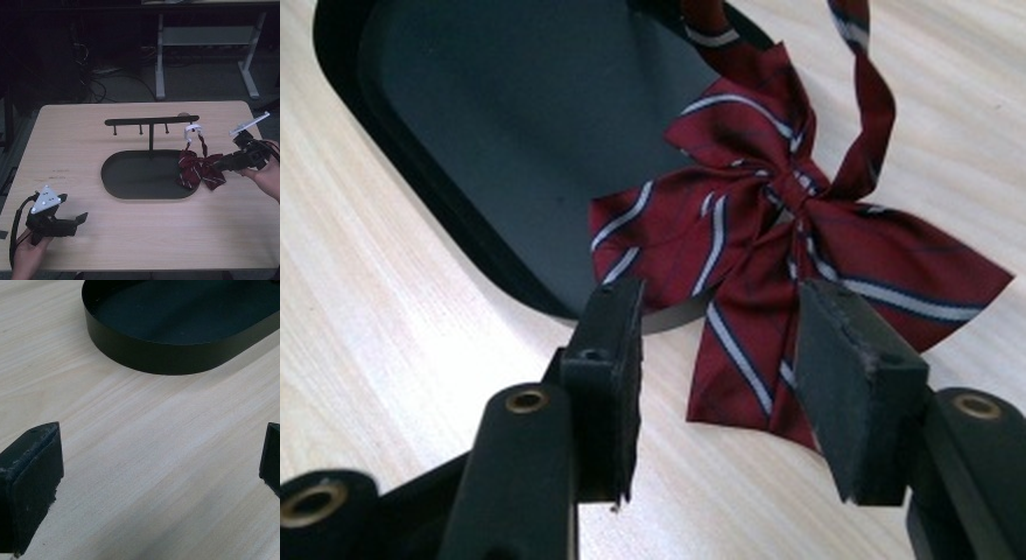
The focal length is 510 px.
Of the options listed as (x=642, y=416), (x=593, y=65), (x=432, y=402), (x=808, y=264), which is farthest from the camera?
(x=593, y=65)

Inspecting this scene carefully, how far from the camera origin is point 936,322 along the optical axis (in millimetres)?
141

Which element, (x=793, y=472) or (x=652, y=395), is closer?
(x=793, y=472)

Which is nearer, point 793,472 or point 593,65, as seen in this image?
point 793,472

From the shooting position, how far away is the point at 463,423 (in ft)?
0.73

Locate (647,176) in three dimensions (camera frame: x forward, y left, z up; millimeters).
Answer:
(235, 2, 48)

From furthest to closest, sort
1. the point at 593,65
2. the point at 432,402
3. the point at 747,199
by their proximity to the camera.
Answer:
the point at 593,65, the point at 432,402, the point at 747,199

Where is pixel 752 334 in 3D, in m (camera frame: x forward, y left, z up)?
(0.180, -0.036, -0.020)

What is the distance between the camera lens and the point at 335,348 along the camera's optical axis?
0.818 feet

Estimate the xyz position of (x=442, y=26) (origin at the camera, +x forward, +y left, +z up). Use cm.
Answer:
(29.4, 12.1, 14.6)

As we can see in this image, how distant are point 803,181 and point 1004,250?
0.09 meters

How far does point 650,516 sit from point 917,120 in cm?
19.9

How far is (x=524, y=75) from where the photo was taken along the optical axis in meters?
0.27

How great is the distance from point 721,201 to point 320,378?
0.21 meters

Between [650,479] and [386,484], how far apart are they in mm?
117

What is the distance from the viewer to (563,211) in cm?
23.9

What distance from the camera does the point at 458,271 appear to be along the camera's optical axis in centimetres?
24.6

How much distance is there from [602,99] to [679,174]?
75 millimetres

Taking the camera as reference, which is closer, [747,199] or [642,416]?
[747,199]

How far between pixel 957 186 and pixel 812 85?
0.256 feet

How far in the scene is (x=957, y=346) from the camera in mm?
185

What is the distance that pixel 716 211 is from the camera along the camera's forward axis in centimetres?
19.0

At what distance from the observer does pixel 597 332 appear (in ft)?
0.26
